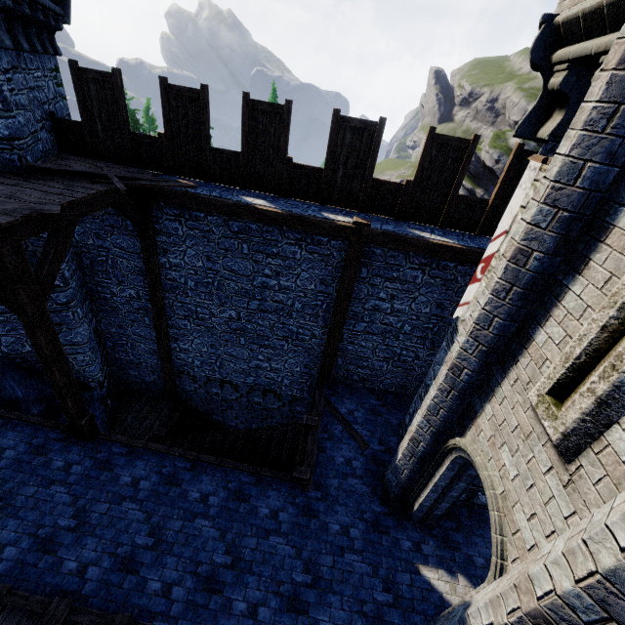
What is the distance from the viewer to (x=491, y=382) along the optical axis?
4.73m

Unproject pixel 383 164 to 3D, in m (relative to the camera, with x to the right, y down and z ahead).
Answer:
(15.58, -32.55, 68.75)

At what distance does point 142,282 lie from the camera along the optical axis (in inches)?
347

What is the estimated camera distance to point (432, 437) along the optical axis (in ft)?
18.7

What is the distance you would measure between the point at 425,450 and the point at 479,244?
4.64 meters

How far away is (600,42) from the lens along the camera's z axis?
336cm

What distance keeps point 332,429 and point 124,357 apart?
24.5ft

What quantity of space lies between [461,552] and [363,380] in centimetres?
454

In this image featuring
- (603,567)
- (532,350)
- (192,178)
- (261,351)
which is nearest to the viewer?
(603,567)

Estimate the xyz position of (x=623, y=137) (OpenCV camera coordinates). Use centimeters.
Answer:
(297, -167, 298)

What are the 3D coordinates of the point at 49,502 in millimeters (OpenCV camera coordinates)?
(-5112, 3690, 6070)

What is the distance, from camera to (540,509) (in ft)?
11.0

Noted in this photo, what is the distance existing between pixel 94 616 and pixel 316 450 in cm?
476

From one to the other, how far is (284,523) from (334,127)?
8485mm

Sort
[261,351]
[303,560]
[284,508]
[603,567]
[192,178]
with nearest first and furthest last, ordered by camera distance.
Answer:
[603,567] → [303,560] → [284,508] → [192,178] → [261,351]

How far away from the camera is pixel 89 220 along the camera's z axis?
313 inches

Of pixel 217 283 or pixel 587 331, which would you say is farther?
pixel 217 283

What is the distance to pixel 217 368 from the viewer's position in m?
10.3

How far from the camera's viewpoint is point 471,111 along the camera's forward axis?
69.4 meters

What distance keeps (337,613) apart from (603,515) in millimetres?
5141

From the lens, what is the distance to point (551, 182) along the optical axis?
3.44 meters

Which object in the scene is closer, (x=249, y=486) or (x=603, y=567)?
(x=603, y=567)

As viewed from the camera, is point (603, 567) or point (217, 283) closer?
point (603, 567)
